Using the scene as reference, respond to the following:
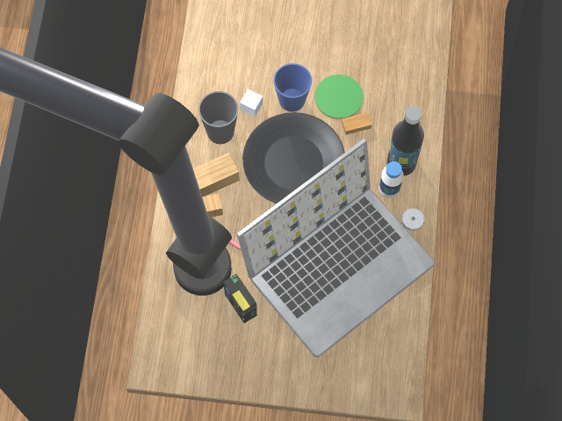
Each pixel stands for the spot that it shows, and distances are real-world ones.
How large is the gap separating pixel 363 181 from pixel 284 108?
0.242 meters

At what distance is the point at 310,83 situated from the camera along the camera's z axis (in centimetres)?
250.7

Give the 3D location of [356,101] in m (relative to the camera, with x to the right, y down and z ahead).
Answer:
(0.154, -0.224, 2.587)

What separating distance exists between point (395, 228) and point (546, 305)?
1.085ft

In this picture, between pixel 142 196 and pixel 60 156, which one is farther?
pixel 142 196

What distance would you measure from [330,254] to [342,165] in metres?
0.202

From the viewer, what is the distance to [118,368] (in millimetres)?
3213

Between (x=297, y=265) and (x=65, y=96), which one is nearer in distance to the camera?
(x=65, y=96)

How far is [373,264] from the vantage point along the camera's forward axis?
2452 millimetres

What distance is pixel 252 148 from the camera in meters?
2.534

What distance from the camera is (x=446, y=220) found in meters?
3.363

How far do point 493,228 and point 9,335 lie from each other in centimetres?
146.1

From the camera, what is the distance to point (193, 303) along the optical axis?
2434 mm

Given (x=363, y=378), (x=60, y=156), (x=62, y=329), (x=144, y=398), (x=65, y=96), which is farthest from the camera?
(x=144, y=398)

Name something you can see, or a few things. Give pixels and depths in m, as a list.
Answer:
- bottle (407, 140): 2.389 m

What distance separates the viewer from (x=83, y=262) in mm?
3069

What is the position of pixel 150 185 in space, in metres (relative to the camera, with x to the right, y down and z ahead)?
(-0.351, -0.067, 3.394)

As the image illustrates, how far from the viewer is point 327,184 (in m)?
2.366
